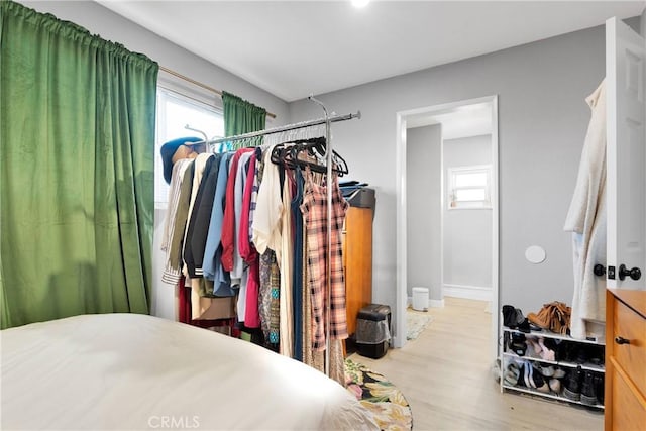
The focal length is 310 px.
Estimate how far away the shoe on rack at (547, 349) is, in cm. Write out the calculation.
Edges: (543, 338), (550, 361)
Physical size ≈ 16.4 cm
Apparent size = √((550 − 543)² + (361 − 338)²) = 24 px
Depth = focal length × physical size ÷ apparent size = 310 × 16.4 ÷ 24 = 211.8 cm
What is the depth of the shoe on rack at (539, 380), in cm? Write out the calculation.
Edges: (530, 364), (546, 392)
Physical size ≈ 22.2 cm
Apparent size = √((546 − 530)² + (392 − 364)²) = 32 px
Depth = focal length × physical size ÷ apparent size = 310 × 22.2 ÷ 32 = 215.1 cm
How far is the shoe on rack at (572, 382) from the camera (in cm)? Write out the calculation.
Edges: (577, 367), (572, 400)
Physical size ≈ 21.7 cm
Apparent size = √((577 − 572)² + (400 − 367)²) = 33 px
Depth = focal length × physical size ÷ apparent size = 310 × 21.7 ÷ 33 = 203.8 cm
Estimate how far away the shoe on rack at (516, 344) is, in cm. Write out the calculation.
Edges: (519, 333), (519, 356)
Physical size ≈ 16.4 cm
Apparent size = 356 − 333 = 23 px
Depth = focal length × physical size ÷ apparent size = 310 × 16.4 ÷ 23 = 221.0 cm
